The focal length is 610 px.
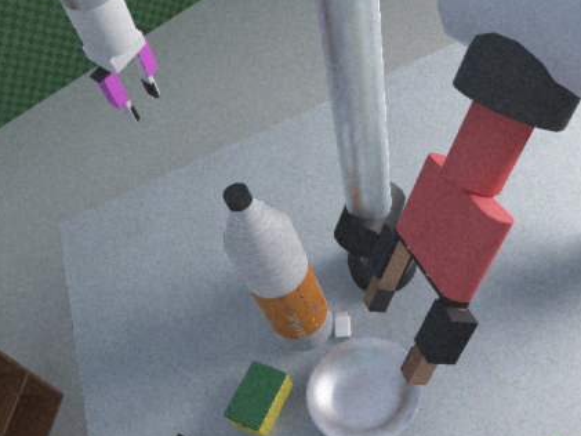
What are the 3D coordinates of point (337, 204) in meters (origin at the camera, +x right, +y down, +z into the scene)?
(0.081, -0.021, 1.055)

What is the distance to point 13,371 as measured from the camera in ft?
5.295

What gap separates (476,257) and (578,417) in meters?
0.487

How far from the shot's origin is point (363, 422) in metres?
0.800

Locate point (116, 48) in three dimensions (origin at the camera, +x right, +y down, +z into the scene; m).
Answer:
(-0.190, -0.184, 0.698)

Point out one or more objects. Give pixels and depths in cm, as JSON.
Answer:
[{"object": "bottle", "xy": [275, 269], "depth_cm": 73.8}, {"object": "sponge", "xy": [258, 399], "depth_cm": 82.5}, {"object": "bowl", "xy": [362, 392], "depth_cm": 82.7}]

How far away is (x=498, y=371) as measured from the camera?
796 millimetres

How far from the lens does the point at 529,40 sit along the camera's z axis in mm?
327

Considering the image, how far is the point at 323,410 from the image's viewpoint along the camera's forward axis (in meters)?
0.815

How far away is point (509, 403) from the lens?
0.766 metres

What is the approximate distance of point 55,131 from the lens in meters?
2.537

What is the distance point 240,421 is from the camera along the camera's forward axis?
0.812 metres
